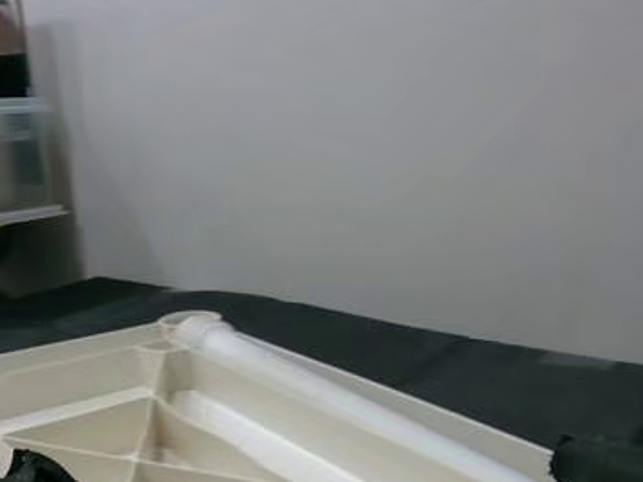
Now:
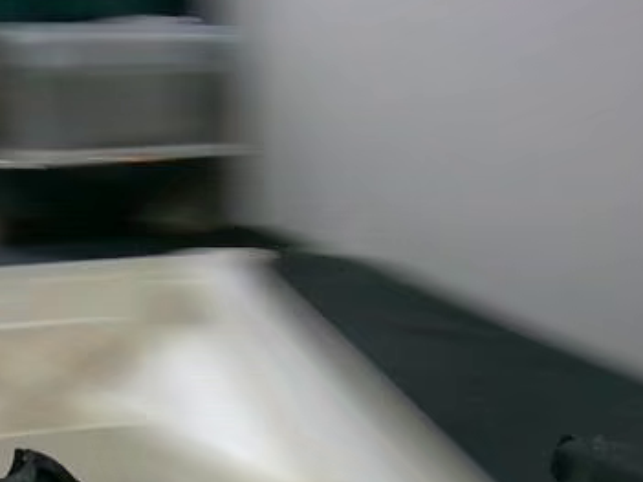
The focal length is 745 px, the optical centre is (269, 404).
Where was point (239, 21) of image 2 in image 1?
[36, 91]
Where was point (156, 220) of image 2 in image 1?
out of view
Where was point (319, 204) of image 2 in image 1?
[154, 251]
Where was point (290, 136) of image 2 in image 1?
[112, 193]
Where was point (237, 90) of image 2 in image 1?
[46, 155]
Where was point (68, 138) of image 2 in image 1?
out of view
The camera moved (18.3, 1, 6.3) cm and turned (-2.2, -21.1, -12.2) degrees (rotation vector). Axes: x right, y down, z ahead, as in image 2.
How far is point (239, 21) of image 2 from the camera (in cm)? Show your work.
Same point in image 1: (36, 91)
Lens distortion: small
With the camera's turn undone = (36, 91) rotated by (2.2, 21.1, 12.2) degrees = (387, 53)
Disparity in x = 387 - 239 = 148 px
Pixels from centre = 387 - 269 = 118 px
Depth = (focal length · move right - pixels from centre · move ahead) / disparity = (745 · 18.3 - 118 · 6.3) / 148 = (13633.5 - 743.4) / 148 = 12890.1 / 148 = 87.1 cm
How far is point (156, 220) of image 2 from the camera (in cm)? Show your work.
Same point in image 1: out of view, so can't triangulate
Estimated depth ≈ 92.1 cm
